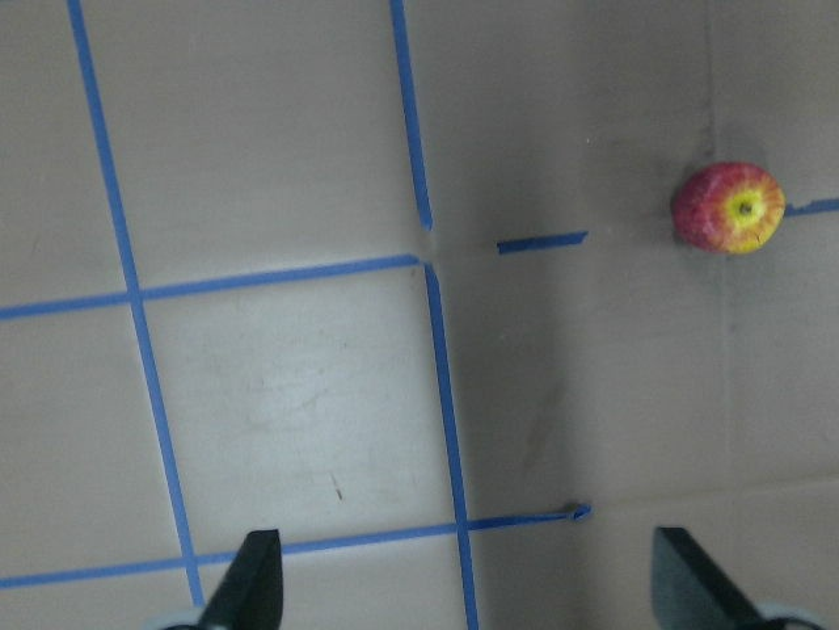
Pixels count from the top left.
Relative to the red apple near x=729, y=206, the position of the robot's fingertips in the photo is lower.
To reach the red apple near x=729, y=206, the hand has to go right.
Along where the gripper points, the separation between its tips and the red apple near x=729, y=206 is 28.4 centimetres.
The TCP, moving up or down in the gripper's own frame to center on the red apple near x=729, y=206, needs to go 10.7 centimetres up.
